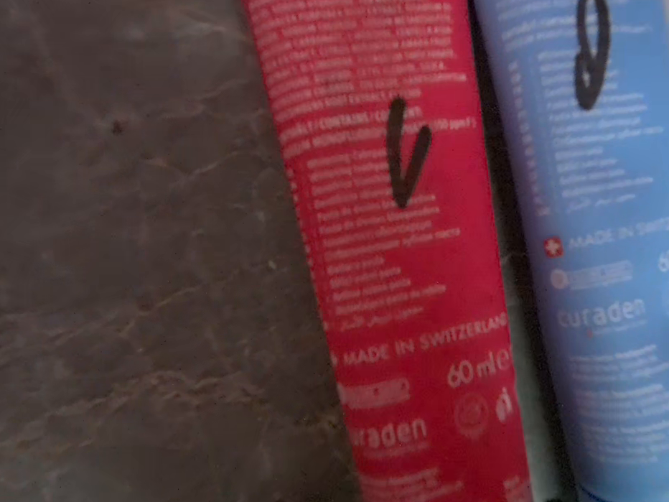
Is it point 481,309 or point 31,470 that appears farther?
point 31,470

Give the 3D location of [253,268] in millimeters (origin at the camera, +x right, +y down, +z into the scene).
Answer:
(-15, 3, 102)

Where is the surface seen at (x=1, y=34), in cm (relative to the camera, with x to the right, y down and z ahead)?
(-5.9, -3.7, 10.0)

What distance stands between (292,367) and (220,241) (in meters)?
0.028

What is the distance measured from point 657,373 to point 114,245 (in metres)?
0.104

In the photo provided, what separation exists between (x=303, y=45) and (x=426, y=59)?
0.022m

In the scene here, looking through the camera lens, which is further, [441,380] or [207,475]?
[207,475]

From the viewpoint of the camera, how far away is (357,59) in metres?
0.088

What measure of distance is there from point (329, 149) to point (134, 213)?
4.1 cm

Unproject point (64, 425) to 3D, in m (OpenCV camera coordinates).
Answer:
(-0.050, 0.031, 0.103)

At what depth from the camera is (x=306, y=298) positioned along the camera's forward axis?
10.2 centimetres

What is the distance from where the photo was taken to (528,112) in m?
0.085

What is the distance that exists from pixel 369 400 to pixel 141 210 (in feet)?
0.183

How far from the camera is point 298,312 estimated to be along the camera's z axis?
0.102 meters

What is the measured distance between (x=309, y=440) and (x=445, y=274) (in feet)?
0.150

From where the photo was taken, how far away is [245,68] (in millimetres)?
100

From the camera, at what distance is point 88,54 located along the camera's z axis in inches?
3.94

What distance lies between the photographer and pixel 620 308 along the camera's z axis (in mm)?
79

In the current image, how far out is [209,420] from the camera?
0.103 meters

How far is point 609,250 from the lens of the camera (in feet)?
0.263

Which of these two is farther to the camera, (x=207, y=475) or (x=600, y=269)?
(x=207, y=475)
